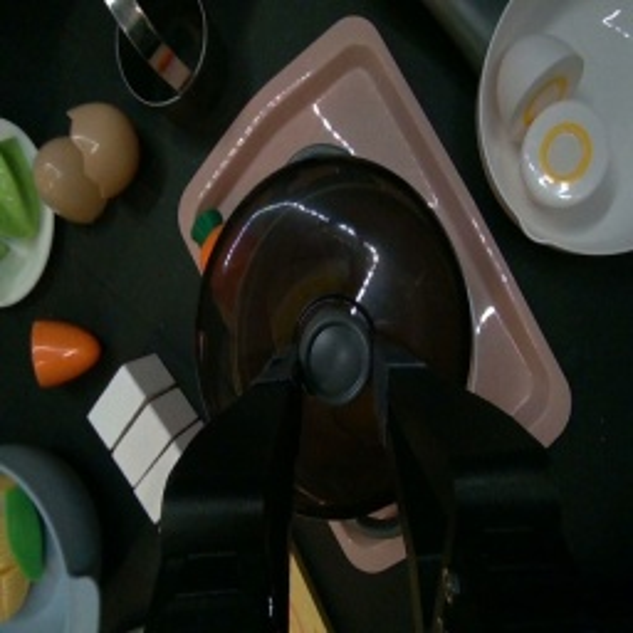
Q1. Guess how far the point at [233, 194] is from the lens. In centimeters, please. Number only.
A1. 27.5

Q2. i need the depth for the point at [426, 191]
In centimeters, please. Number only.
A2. 25.2

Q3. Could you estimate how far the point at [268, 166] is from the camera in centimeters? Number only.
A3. 27.0

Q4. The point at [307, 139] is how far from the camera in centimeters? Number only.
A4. 26.5

